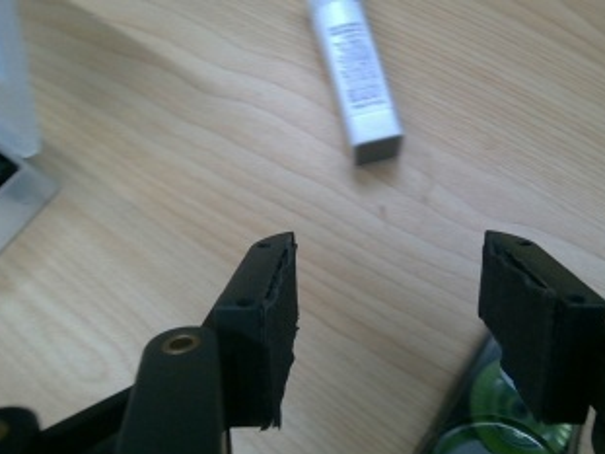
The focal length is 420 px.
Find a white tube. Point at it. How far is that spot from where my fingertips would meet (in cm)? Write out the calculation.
Where the fingertips would meet: at (386, 258), depth ~ 11.2 cm
White tube: at (355, 76), depth ~ 15.8 cm
Ahead = object depth - fingertip depth = 15.8 - 11.2 = 4.6 cm
Right of the fingertips ~ -0.8 cm
Down from the fingertips ~ -6.5 cm
Straight-line distance = sqrt(ahead**2 + right**2 + down**2) = sqrt(4.6**2 + (-0.8)**2 + (-6.5)**2) = 8.0 cm
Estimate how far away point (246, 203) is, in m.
0.166
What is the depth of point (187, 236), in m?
0.162
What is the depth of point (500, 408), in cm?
12.9
